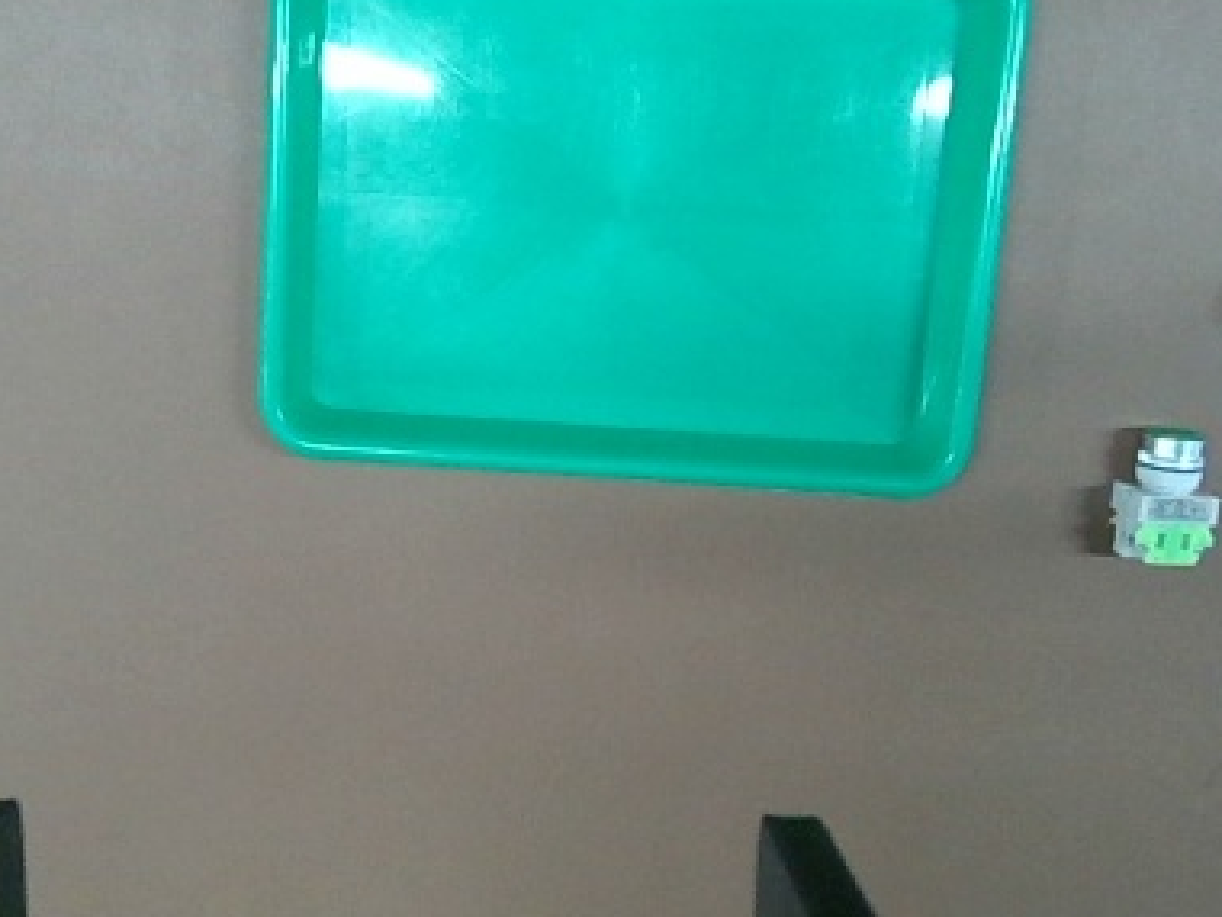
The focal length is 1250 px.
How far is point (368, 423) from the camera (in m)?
0.610
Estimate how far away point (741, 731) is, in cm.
64.0
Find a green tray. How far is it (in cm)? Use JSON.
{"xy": [635, 194], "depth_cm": 59.2}
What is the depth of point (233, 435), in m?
0.621
